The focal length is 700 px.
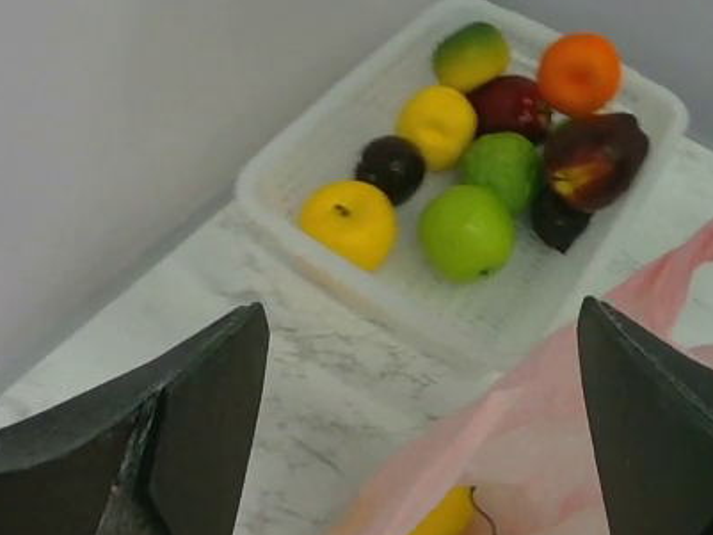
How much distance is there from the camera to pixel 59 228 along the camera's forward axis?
52.1cm

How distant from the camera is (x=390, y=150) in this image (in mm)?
598

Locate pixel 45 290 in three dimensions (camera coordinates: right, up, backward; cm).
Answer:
(-23.2, -1.6, -54.7)

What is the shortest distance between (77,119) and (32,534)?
45.2 centimetres

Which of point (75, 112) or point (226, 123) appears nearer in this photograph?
point (75, 112)

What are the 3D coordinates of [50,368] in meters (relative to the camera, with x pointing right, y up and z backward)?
(-0.227, -0.075, -0.548)

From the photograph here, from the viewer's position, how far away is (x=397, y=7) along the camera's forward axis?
0.749 meters

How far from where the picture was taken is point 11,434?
86 mm

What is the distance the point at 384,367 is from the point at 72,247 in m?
0.254

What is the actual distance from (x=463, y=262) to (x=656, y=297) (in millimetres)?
322

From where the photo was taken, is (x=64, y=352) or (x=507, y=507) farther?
(x=64, y=352)

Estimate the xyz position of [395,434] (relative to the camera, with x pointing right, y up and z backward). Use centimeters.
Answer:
(3.0, -12.5, -53.0)

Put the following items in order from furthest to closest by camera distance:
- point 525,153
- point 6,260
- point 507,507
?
point 525,153
point 6,260
point 507,507

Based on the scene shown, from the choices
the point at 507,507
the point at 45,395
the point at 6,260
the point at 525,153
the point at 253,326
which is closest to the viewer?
the point at 253,326

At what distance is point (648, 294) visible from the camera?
0.232 m

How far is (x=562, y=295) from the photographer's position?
506 millimetres

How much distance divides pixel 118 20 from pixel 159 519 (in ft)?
1.395

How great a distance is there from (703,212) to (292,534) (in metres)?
0.492

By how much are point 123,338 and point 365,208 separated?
8.38 inches

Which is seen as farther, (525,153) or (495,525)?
(525,153)

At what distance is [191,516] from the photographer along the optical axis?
0.107 metres

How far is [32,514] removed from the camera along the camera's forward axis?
6.6 centimetres

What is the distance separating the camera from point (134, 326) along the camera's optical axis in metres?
0.570
